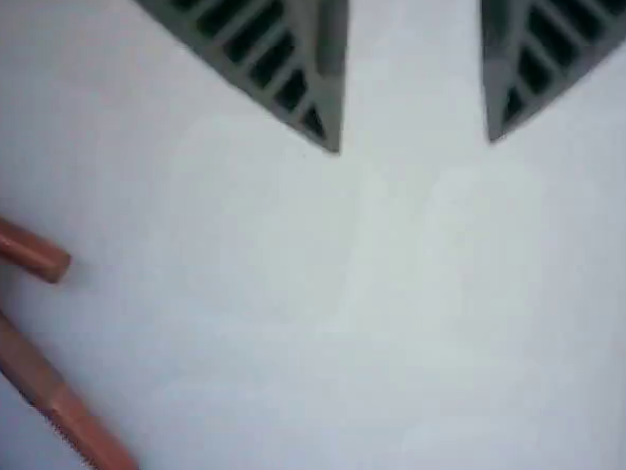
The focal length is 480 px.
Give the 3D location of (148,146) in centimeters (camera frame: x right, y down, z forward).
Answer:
(-8.9, -4.8, 25.8)

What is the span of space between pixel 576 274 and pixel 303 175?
6.06 inches

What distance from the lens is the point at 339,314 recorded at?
263 millimetres

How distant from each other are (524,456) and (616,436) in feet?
0.164

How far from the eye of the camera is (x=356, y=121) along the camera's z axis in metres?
0.256

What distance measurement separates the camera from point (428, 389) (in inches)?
10.36

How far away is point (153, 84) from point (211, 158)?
50 mm

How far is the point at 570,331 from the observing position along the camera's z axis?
10.13 inches

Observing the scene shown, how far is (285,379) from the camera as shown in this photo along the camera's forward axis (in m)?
0.266

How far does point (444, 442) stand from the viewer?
264 millimetres

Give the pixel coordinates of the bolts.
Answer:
(60,414)

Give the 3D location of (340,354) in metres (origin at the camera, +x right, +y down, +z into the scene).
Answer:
(0.015, 0.066, 0.264)

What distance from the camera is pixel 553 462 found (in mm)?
261

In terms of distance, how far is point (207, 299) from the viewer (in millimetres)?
263

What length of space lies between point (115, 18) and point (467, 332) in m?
0.252
